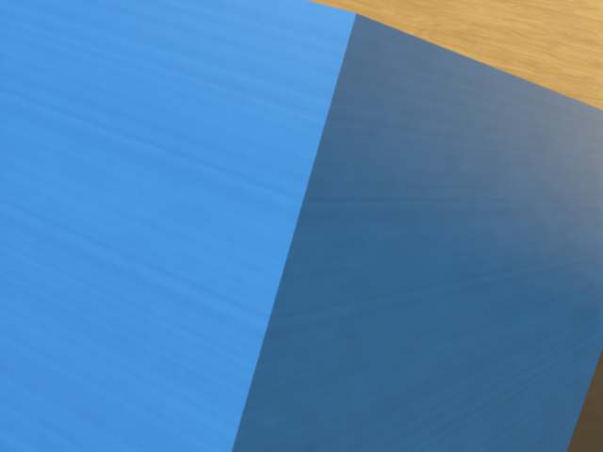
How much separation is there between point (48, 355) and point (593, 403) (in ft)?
2.368

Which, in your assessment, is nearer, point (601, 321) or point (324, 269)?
point (324, 269)

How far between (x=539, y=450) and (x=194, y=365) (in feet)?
0.814

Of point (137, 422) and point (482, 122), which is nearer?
point (137, 422)

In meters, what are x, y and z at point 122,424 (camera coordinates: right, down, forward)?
(-0.029, 0.032, 0.156)

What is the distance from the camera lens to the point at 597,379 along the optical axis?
896 millimetres

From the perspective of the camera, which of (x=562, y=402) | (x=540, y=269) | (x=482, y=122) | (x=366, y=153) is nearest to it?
(x=366, y=153)

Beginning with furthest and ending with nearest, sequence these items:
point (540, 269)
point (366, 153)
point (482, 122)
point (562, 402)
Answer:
point (562, 402) > point (540, 269) > point (482, 122) > point (366, 153)

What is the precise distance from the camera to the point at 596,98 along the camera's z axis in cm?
268.1

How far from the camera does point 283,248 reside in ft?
0.462

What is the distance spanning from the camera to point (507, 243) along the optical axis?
0.775 ft

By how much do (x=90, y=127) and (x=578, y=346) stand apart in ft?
0.837

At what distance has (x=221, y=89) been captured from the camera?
0.145 metres

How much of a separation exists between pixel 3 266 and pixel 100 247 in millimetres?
22

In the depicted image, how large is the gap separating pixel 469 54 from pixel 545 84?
0.808 feet

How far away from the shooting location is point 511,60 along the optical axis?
2796 mm

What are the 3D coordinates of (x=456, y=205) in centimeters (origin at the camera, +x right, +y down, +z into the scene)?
(3.1, -0.4, 19.6)

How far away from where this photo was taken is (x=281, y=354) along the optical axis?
149mm

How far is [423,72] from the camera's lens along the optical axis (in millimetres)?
160

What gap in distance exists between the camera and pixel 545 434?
0.364 m

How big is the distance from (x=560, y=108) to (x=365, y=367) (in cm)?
9.3

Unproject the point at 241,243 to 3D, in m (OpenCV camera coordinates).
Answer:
(-0.009, 0.003, 0.144)

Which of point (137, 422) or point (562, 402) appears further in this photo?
point (562, 402)
